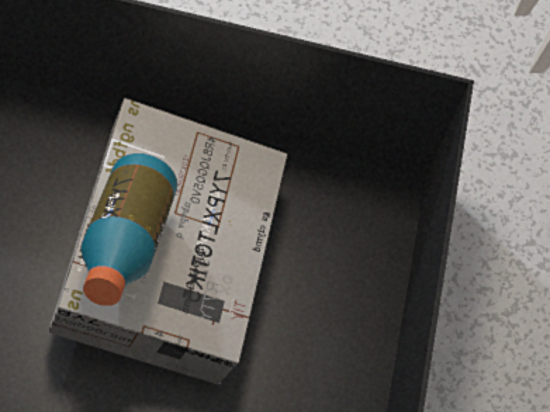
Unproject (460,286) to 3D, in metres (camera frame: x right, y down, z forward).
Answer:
(0.174, 0.075, 1.186)

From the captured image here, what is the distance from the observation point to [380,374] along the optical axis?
113.2 centimetres

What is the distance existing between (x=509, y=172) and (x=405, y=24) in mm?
196

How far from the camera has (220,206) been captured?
1.113 m

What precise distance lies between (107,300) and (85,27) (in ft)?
0.931

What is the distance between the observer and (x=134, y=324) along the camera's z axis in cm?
104.3

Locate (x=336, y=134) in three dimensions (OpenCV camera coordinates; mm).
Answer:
(59, -68, 1199)

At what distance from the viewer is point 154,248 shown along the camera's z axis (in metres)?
1.002

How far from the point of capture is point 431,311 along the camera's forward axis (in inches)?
39.14

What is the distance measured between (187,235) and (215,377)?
12.5 cm

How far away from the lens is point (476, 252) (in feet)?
3.953

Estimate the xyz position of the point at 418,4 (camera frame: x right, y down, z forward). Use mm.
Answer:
(152, -212, 1336)

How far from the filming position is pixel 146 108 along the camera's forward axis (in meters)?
1.132

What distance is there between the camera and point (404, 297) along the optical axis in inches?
46.08

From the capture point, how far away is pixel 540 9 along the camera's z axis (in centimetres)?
135.3
